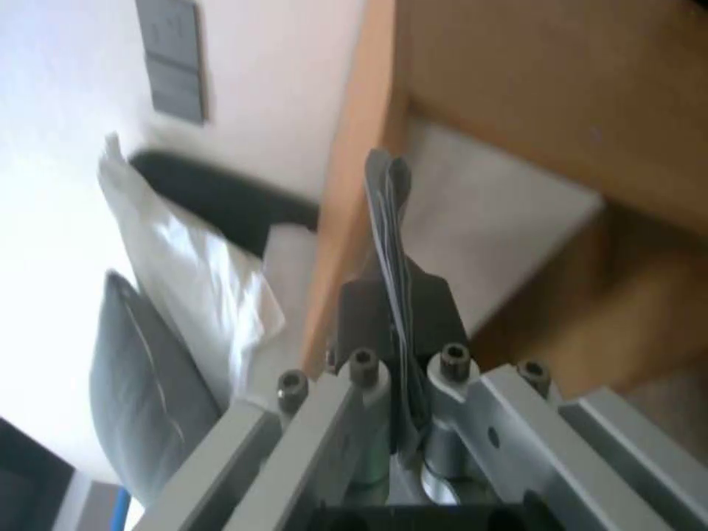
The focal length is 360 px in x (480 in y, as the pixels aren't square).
Q1. closer to camera: the point at [265, 319] or the point at [51, 411]?
A1. The point at [265, 319]

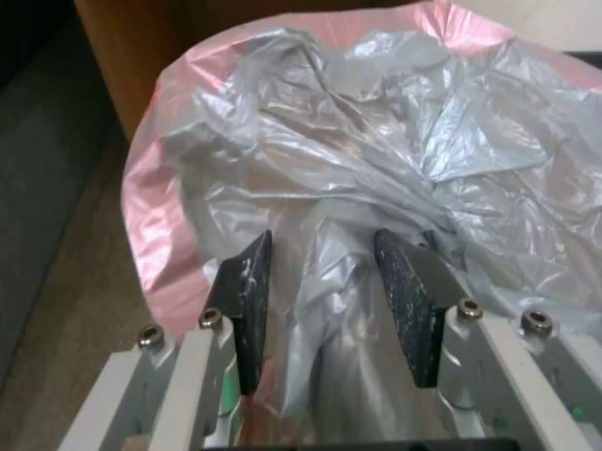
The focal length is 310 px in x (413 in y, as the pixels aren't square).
Q2. closer to camera: the point at [66, 82] or the point at [85, 344]?
A2. The point at [85, 344]

